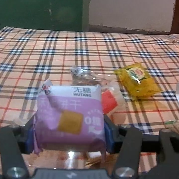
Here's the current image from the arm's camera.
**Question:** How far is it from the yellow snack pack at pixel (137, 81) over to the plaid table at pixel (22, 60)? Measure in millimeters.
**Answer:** 301 mm.

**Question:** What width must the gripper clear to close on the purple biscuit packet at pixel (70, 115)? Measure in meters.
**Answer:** 0.046 m.

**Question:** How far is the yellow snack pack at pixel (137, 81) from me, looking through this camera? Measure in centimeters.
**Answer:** 34.6 cm.

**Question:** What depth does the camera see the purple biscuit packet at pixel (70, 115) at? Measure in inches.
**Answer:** 4.6 in.

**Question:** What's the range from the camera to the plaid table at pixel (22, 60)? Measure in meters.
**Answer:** 0.487 m.

